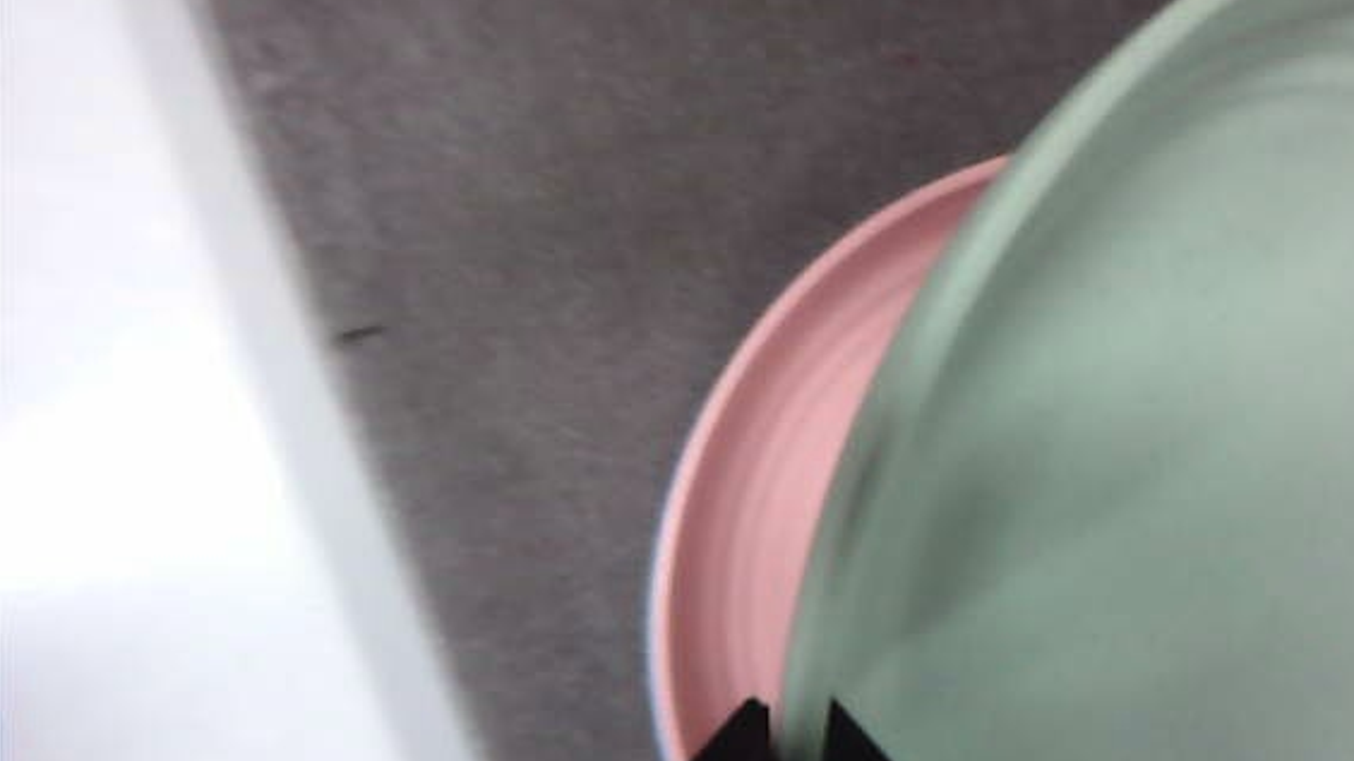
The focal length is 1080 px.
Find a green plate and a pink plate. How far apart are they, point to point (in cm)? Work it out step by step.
Green plate: at (1167, 589), depth ≈ 14.2 cm
Pink plate: at (762, 445), depth ≈ 22.7 cm
Gap across the image ≈ 5.9 cm
Depth gap = 22.7 - 14.2 = 8.5 cm
Straight-line distance = √(gap across the image² + depth gap²) = √(5.9² + 8.5²) = 10.3 cm
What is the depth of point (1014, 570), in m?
0.132
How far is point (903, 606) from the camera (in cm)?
12.6
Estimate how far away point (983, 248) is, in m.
0.100
